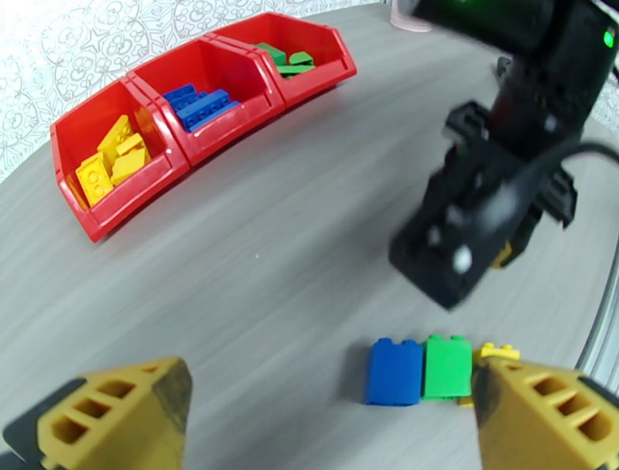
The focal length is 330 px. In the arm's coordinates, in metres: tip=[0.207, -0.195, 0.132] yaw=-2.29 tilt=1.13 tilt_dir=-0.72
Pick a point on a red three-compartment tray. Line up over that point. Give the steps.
Red three-compartment tray: at (224, 59)
Spot straight below the gripper: (323, 412)
Gap right in the picture: about -0.121 m
Gap up in the picture: about 0.350 m
Picture right, in the arm's axes = (cos(yaw), sin(yaw)) = (cos(-2.29), sin(-2.29)) = (-0.659, -0.752)
Picture up, in the arm's axes = (-sin(yaw), cos(yaw)) = (0.752, -0.659)
Move = gap right * picture right + gap up * picture up = -0.121 * (-0.659, -0.752) + 0.350 * (0.752, -0.659) = (0.343, -0.140) m
Target = tip + move = (0.207, -0.195) + (0.343, -0.140) = (0.550, -0.335) m
Distance to move = sqrt(0.343^2 + (-0.140)^2) = 0.370 m
Lined up to begin with (within 0.02 m)? 0.370 >= 0.02, so no
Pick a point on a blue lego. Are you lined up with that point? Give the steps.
Blue lego: at (396, 364)
Spot straight below the gripper: (323, 412)
Gap right in the picture: about 0.044 m
Gap up in the picture: about 0.027 m
Picture right, in the arm's axes = (cos(yaw), sin(yaw)) = (cos(-2.29), sin(-2.29)) = (-0.659, -0.752)
Picture up, in the arm's axes = (-sin(yaw), cos(yaw)) = (0.752, -0.659)
Move = gap right * picture right + gap up * picture up = 0.044 * (-0.659, -0.752) + 0.027 * (0.752, -0.659) = (-0.009, -0.051) m
Target = tip + move = (0.207, -0.195) + (-0.009, -0.051) = (0.198, -0.246) m
Distance to move = sqrt((-0.009)^2 + (-0.051)^2) = 0.052 m
Lined up (within 0.02 m)? 0.052 >= 0.02, so no
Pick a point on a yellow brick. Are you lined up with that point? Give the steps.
Yellow brick: at (128, 164)
Spot straight below the gripper: (323, 412)
Gap right in the picture: about -0.198 m
Gap up in the picture: about 0.202 m
Picture right, in the arm's axes = (cos(yaw), sin(yaw)) = (cos(-2.29), sin(-2.29)) = (-0.659, -0.752)
Picture up, in the arm's axes = (-sin(yaw), cos(yaw)) = (0.752, -0.659)
Move = gap right * picture right + gap up * picture up = -0.198 * (-0.659, -0.752) + 0.202 * (0.752, -0.659) = (0.282, 0.016) m
Target = tip + move = (0.207, -0.195) + (0.282, 0.016) = (0.489, -0.179) m
Distance to move = sqrt(0.282^2 + 0.016^2) = 0.282 m
Lined up (within 0.02 m)? 0.282 >= 0.02, so no
